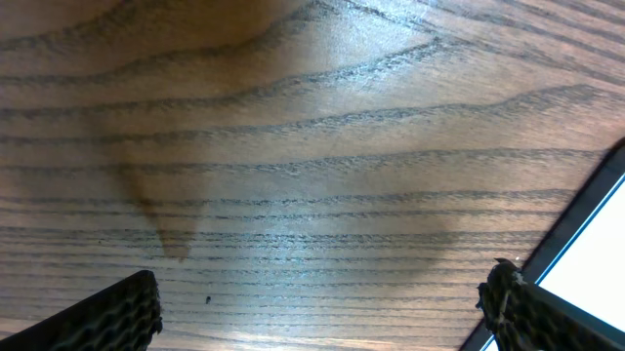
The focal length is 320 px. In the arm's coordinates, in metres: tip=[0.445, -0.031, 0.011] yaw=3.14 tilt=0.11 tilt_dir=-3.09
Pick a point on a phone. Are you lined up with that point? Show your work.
Phone: at (573, 266)
Where the gripper would land: (305, 250)
Offset right in the picture: about 0.106 m
Offset up in the picture: about -0.013 m
Picture right, in the arm's axes = (cos(yaw), sin(yaw)) = (cos(3.14), sin(3.14)) = (-1.000, 0.002)
Picture up, in the arm's axes = (-sin(yaw), cos(yaw)) = (-0.002, -1.000)
Move = offset right * picture right + offset up * picture up = 0.106 * (-1.000, 0.002) + (-0.013) * (-0.002, -1.000) = (-0.106, 0.013) m
New position = tip + move = (0.445, -0.031) + (-0.106, 0.013) = (0.339, -0.018) m
Length of the move = sqrt((-0.106)^2 + 0.013^2) = 0.107 m
Lined up (within 0.02 m)? 0.107 >= 0.02, so no
